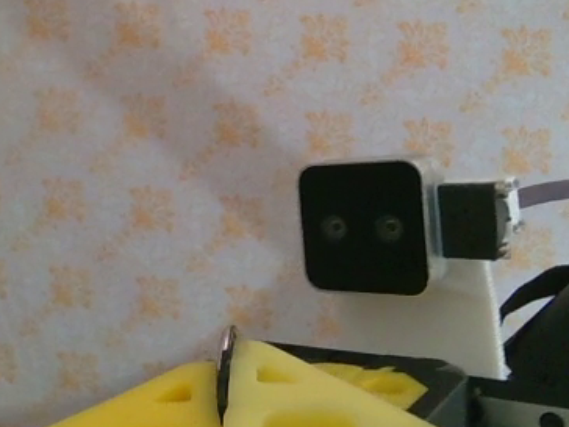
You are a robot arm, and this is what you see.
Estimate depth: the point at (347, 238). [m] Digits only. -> 0.199
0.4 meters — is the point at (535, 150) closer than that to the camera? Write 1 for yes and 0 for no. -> 0
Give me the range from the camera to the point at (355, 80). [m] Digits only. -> 0.601
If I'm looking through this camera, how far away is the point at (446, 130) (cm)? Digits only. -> 61.0
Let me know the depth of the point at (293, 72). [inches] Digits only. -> 23.6
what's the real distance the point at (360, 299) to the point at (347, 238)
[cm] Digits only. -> 2.7
